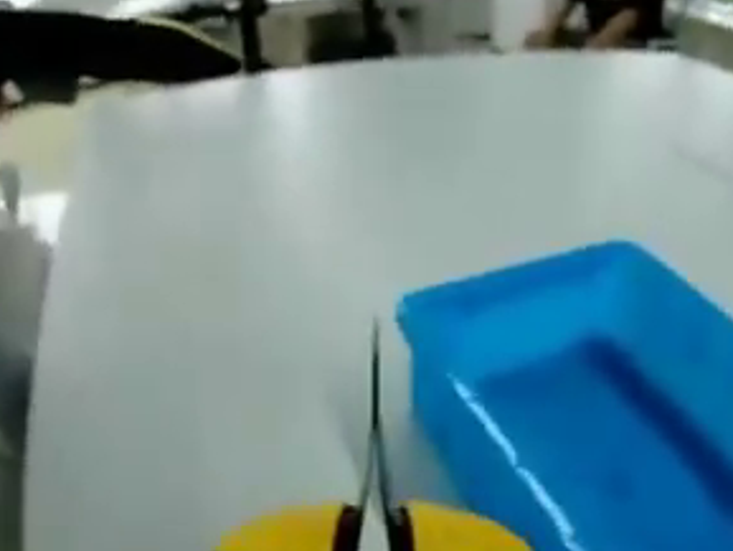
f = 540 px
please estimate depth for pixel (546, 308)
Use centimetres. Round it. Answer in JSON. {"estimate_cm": 23}
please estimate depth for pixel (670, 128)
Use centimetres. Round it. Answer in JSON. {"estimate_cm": 54}
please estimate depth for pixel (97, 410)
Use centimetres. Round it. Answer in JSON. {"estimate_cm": 22}
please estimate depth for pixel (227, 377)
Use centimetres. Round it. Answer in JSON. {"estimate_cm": 24}
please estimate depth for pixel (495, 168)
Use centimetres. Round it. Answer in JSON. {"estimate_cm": 43}
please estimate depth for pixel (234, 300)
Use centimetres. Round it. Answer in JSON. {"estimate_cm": 29}
